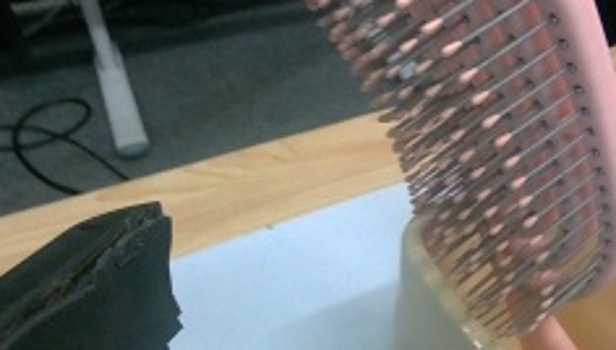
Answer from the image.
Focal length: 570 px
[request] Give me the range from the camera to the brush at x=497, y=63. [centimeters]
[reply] approx. 9.5 centimeters
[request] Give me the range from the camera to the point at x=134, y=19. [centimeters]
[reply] approx. 188.9 centimeters
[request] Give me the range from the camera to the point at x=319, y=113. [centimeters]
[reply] approx. 148.1 centimeters
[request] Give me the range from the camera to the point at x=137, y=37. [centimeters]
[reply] approx. 180.0 centimeters
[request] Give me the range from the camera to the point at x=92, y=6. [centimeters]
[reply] approx. 149.0 centimeters
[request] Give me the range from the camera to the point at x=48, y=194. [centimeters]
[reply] approx. 130.6 centimeters
